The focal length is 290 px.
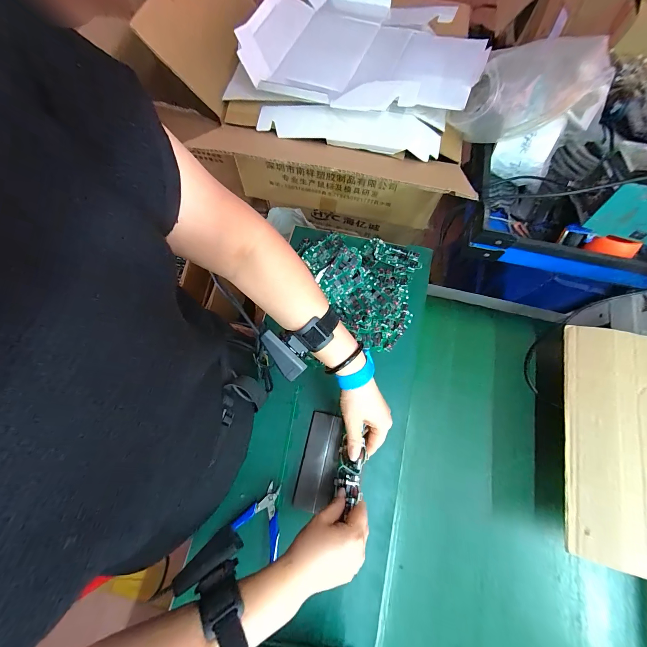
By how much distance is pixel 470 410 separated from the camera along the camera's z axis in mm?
516

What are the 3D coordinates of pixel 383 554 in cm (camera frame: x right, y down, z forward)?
(9.2, 35.4, 43.9)

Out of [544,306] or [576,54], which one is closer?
[576,54]

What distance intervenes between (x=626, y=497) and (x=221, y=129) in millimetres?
902

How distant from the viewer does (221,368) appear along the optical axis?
0.337 meters

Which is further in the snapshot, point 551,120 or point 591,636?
point 551,120

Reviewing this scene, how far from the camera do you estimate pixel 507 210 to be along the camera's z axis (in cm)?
59.4

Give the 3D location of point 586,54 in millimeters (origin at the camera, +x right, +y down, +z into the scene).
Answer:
(443, -452, 483)

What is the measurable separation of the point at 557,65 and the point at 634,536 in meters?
0.714

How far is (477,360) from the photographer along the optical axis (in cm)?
55.1

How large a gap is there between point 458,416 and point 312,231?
0.457 m

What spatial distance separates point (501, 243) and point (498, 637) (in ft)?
2.044

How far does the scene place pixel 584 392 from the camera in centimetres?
44.6

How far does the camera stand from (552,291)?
69.1 centimetres

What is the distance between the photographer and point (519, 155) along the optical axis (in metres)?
0.546

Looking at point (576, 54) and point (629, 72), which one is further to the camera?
point (629, 72)

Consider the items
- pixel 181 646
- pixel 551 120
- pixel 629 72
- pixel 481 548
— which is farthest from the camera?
pixel 629 72

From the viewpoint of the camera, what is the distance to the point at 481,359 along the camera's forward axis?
21.72 inches

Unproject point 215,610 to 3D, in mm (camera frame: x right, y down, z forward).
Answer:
(-99, 264, 264)

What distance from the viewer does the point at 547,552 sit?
0.439 m

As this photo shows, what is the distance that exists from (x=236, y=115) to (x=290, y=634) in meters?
0.882

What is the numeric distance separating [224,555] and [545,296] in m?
0.830

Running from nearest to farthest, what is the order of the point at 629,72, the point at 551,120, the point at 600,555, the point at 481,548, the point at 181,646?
the point at 181,646, the point at 600,555, the point at 481,548, the point at 551,120, the point at 629,72
